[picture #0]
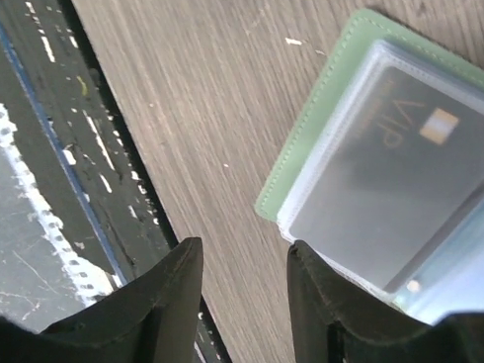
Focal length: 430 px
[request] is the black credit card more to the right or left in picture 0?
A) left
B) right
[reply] B)
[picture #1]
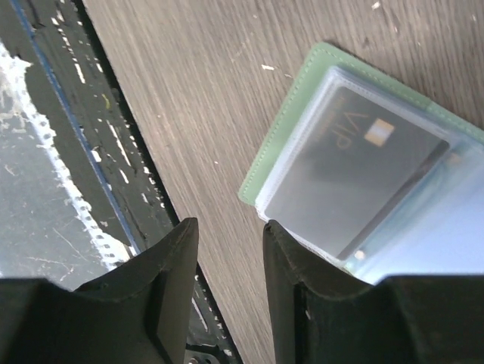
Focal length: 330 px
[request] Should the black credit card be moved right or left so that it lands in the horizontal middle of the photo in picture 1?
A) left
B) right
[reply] A)
